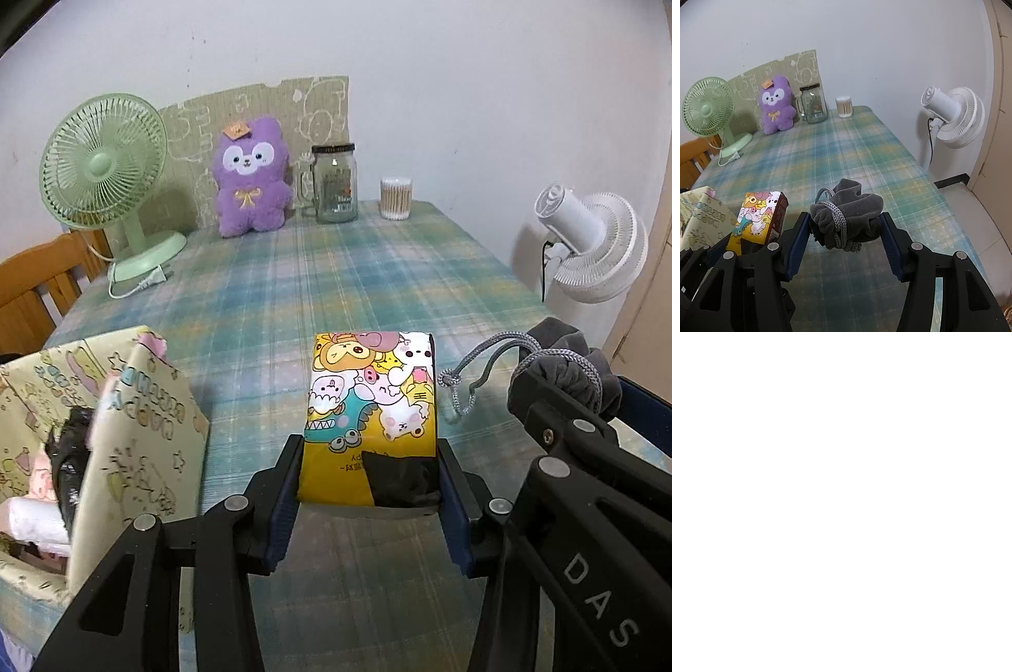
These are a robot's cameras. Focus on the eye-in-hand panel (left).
The cartoon-printed tissue pack seen at [372, 408]: how wide? about 0.046 m
In this picture, how far from the camera is the fabric storage basket seen at [156, 414]? about 0.140 m
The purple plush toy seen at [251, 179] is how far from the counter seen at [362, 279]? about 0.289 m
